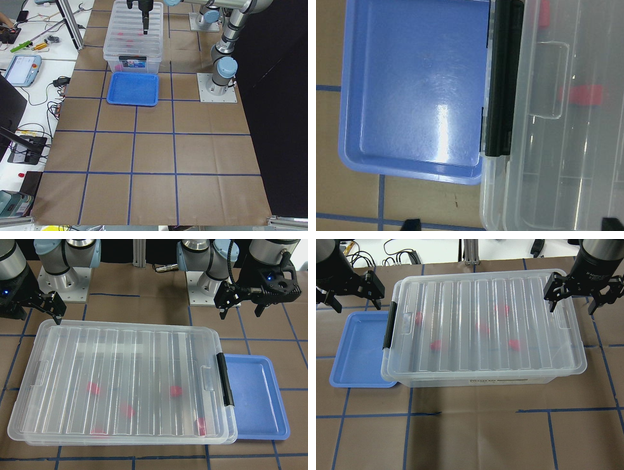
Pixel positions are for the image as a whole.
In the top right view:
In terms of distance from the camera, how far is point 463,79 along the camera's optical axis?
50.6 centimetres

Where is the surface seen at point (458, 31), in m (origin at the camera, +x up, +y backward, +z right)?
(0.141, -0.499, -0.019)

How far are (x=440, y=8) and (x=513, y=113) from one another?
0.260 metres

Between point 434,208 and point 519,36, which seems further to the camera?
point 434,208

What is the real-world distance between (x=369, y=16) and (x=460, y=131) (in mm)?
250

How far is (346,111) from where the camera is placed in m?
0.514

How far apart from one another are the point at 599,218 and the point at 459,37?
34.9 cm

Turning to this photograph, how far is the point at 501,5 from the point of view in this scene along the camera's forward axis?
31.7cm

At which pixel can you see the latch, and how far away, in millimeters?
[505, 76], 328 millimeters

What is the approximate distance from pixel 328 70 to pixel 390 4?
16.1 centimetres

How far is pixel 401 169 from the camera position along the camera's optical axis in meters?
0.514

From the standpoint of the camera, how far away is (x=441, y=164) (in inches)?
20.78

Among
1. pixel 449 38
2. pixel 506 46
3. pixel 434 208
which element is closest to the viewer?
pixel 506 46

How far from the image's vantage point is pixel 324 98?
0.543 m

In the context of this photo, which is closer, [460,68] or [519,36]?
[519,36]

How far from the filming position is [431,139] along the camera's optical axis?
1.723 feet

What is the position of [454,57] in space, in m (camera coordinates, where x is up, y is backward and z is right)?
(0.099, -0.504, -0.026)

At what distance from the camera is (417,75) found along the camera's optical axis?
0.516 metres
